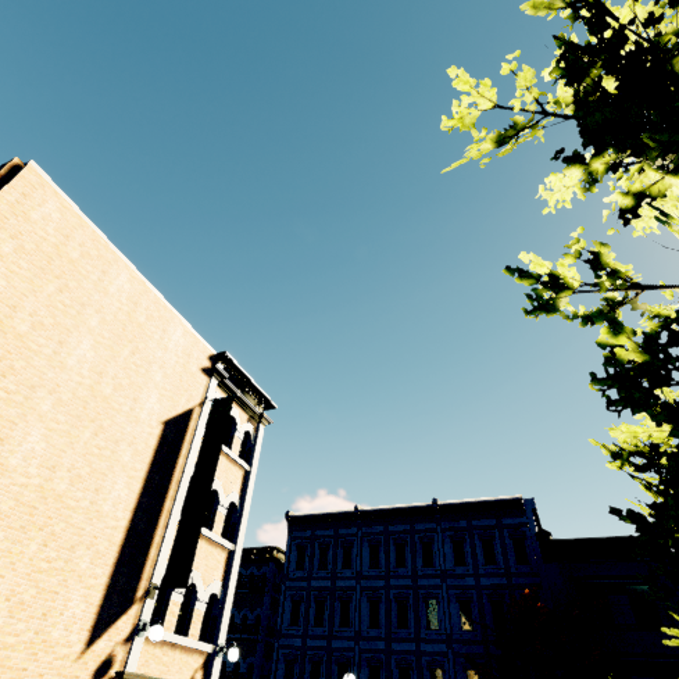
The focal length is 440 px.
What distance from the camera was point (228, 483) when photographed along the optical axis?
45.0 ft

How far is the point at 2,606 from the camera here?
284 inches

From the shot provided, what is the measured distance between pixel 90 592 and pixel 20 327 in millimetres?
5501

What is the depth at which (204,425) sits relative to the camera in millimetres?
13023

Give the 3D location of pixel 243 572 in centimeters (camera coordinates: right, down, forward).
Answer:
(-674, 1617, 3059)

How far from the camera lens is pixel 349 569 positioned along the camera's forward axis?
27.1 m

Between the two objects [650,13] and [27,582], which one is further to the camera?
[27,582]

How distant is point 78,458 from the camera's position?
908 cm

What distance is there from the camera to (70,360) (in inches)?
369

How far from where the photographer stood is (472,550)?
25.1m

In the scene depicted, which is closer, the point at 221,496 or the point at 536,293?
the point at 536,293

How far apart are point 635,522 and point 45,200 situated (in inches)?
614

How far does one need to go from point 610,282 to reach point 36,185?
1103cm

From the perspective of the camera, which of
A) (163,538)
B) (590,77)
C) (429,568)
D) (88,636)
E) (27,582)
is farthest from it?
(429,568)

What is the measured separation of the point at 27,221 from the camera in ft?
29.9

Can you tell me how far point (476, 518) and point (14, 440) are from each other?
24.4 metres

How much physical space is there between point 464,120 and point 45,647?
10939mm

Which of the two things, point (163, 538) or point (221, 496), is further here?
point (221, 496)

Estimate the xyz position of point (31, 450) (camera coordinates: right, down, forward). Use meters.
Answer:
(-5.91, 2.12, 8.21)

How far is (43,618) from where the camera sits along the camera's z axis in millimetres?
7794

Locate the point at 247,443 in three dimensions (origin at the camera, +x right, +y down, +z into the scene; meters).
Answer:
(-3.26, 3.65, 15.42)

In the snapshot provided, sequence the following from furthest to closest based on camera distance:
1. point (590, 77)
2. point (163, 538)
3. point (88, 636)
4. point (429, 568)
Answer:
point (429, 568) → point (163, 538) → point (88, 636) → point (590, 77)

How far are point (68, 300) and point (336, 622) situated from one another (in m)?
24.1
